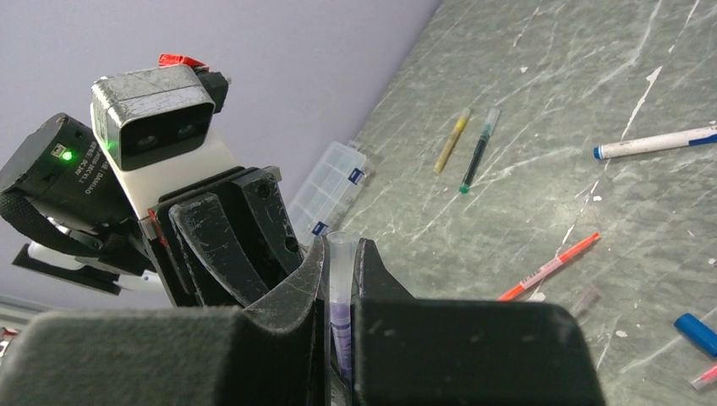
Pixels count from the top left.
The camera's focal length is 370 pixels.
[request] Could you estimate how much farther pixel (702,106) is from the camera than pixel (253,249)? Answer in mm. Tell me briefly.
[reply] by 174mm
[request] which one closer to camera, pixel (391,63) or pixel (516,249)? Answer in a sentence.
[reply] That would be pixel (516,249).
[request] How far is pixel (343,21) located from pixel (199,149)? Answer in mm. Answer in a sentence.
[reply] I get 653mm.
